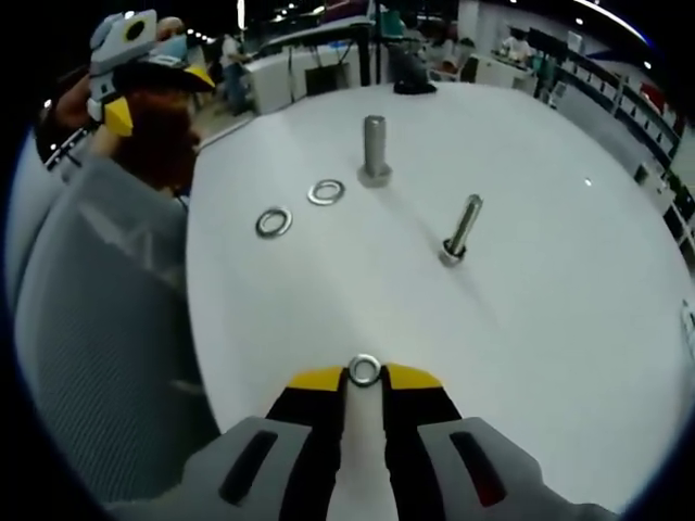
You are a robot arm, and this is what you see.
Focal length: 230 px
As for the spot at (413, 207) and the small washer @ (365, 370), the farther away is the spot at (413, 207).
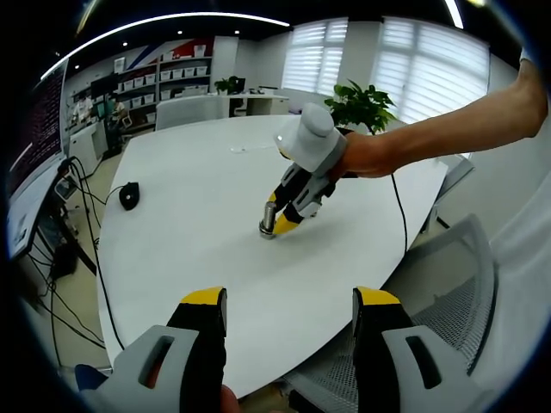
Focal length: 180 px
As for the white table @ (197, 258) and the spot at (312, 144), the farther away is the white table @ (197, 258).
